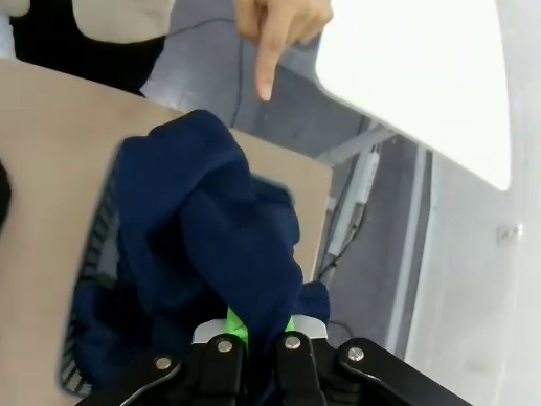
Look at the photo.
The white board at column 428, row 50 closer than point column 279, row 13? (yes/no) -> no
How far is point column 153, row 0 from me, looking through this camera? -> Depth: 0.55 meters.
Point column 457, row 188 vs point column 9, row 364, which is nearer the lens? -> Closer: point column 9, row 364
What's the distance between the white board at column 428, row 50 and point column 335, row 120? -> roughly 0.95 meters
